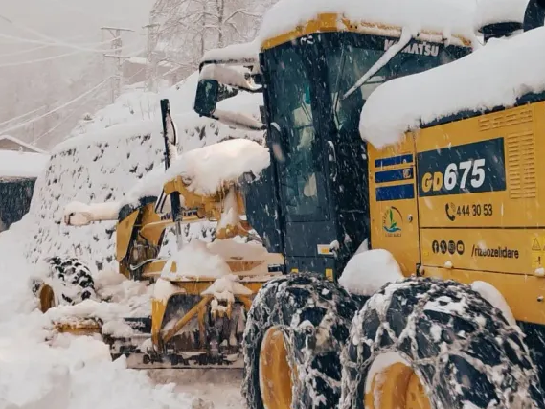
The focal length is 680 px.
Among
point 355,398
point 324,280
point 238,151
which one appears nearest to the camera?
point 355,398

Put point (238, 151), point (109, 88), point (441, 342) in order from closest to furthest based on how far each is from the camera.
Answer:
point (441, 342) → point (238, 151) → point (109, 88)

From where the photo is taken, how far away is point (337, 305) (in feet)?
15.0

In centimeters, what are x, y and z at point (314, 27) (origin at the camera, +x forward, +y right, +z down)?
(486, 30, -127)

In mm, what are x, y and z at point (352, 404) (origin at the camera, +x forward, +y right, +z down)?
(3834, 452, 1123)

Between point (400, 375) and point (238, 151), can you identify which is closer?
point (400, 375)

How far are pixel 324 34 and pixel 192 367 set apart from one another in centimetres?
389

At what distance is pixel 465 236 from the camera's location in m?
3.83

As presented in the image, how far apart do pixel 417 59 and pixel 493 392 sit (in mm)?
2943

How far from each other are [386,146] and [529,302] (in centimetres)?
152

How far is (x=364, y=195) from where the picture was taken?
4904 mm

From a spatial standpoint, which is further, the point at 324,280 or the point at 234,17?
the point at 234,17

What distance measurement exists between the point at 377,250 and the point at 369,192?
0.48 meters

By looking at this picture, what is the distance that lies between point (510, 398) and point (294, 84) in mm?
2972

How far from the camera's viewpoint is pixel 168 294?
7288mm

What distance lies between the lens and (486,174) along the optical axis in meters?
3.64

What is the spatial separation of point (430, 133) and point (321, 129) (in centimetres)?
105

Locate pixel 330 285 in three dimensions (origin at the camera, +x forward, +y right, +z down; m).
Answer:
(4.75, 0.41, 0.57)

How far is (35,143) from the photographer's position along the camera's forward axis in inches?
2774

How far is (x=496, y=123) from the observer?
353 cm

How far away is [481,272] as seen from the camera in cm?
373

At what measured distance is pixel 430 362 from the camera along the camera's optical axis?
3256mm

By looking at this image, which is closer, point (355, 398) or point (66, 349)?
point (355, 398)
